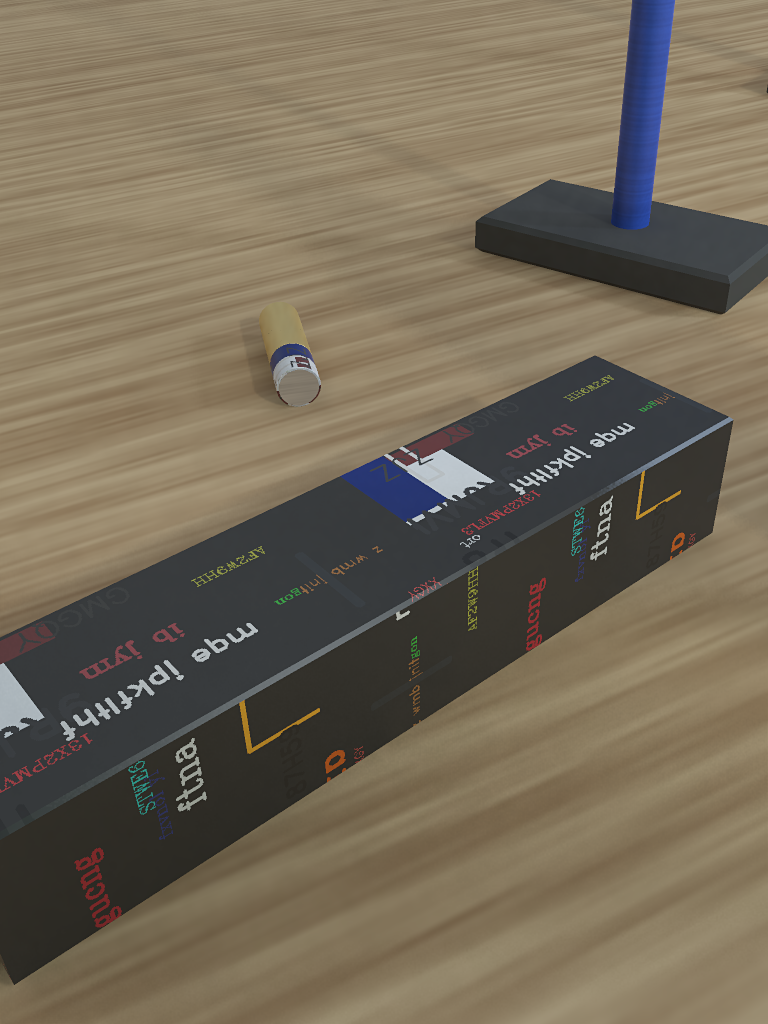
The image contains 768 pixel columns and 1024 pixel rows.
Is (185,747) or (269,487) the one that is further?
(269,487)

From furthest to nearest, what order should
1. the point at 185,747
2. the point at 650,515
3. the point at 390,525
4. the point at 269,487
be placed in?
the point at 269,487 > the point at 650,515 > the point at 390,525 > the point at 185,747

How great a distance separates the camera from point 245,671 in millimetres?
194

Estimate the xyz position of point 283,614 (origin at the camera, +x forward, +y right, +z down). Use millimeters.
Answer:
(206, -20, 20)

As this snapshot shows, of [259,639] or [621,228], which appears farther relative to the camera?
[621,228]

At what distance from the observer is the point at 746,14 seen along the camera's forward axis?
0.771 meters

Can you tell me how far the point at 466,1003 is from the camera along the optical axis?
0.179m

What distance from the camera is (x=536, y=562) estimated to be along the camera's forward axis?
9.08 inches

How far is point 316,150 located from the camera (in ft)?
1.810

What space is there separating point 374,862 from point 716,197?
37.7cm

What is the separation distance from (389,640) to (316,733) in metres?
0.023

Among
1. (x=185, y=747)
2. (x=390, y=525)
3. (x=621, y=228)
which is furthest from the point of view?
(x=621, y=228)

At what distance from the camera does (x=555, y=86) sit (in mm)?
634

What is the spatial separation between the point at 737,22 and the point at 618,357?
51.9 cm

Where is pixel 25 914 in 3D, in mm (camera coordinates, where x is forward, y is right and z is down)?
(178, -60, 67)

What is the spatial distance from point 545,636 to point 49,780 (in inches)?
4.68

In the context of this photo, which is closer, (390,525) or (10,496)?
(390,525)

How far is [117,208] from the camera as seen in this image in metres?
0.493

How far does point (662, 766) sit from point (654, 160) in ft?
0.859

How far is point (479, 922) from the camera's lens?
191 mm

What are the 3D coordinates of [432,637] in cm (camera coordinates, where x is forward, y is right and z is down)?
(21.8, 1.0, 2.6)

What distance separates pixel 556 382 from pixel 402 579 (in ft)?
0.288

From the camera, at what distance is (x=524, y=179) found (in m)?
0.505
